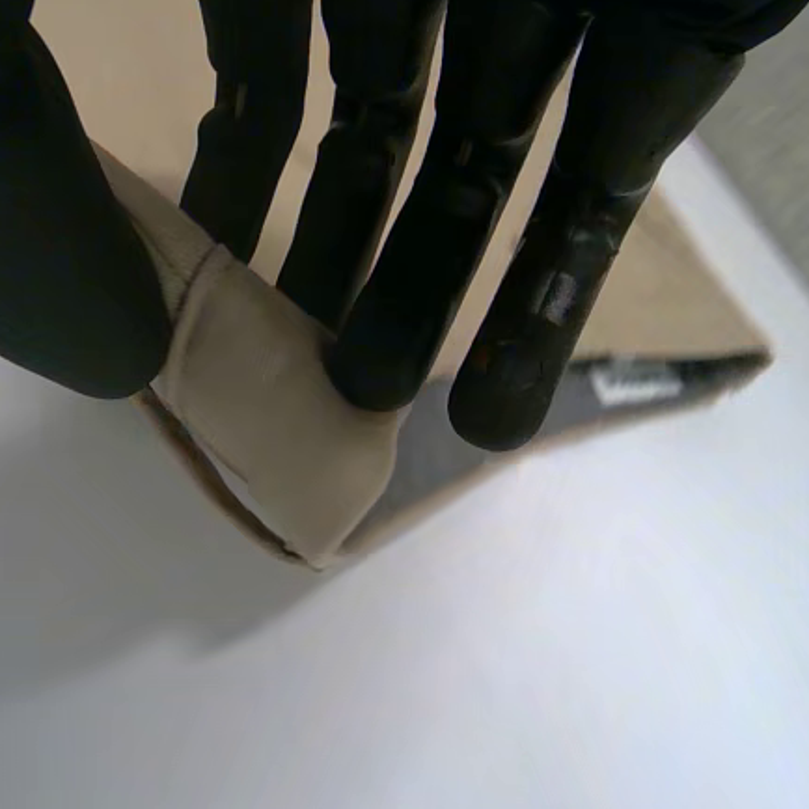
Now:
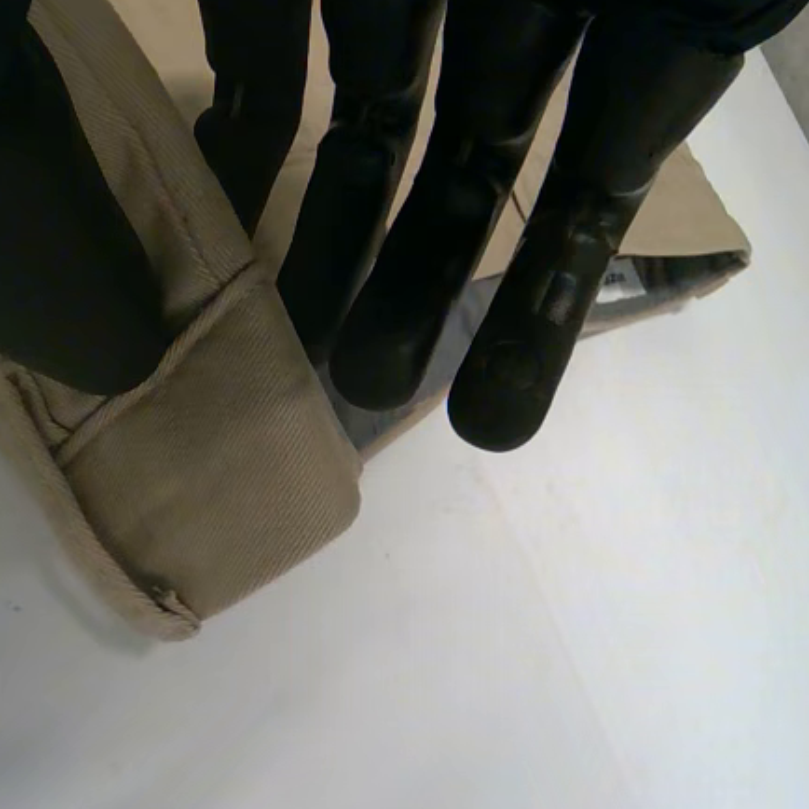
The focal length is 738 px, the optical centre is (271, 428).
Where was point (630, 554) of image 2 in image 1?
[662, 743]
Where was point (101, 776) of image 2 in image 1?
out of view
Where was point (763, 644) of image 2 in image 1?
out of view
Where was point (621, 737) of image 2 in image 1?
out of view
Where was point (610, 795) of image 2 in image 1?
out of view
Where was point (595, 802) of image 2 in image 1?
out of view
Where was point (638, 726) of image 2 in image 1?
out of view
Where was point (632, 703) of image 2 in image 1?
out of view
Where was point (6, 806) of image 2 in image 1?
out of view
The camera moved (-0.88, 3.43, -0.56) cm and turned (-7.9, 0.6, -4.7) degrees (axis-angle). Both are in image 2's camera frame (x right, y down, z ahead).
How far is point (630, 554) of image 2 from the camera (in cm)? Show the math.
In image 1: (662, 743)
Lens distortion: small
Corrected for the turn = (662, 743) rotated by (7.9, -0.6, 4.7) degrees = (612, 656)
Disparity in y = 656 − 554 = 102 px
Pixels from centre = 656 − 428 = 228 px
Depth = (focal length × move down − pixels from centre × move ahead) / disparity = (738 × 3.43 − 228 × (-0.56)) / 102 = (2531.34 − (-127.68)) / 102 = 2659.02 / 102 = 26.1 cm
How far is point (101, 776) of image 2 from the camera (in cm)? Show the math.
In image 1: out of view, so can't triangulate
Depth ≈ 13.7 cm
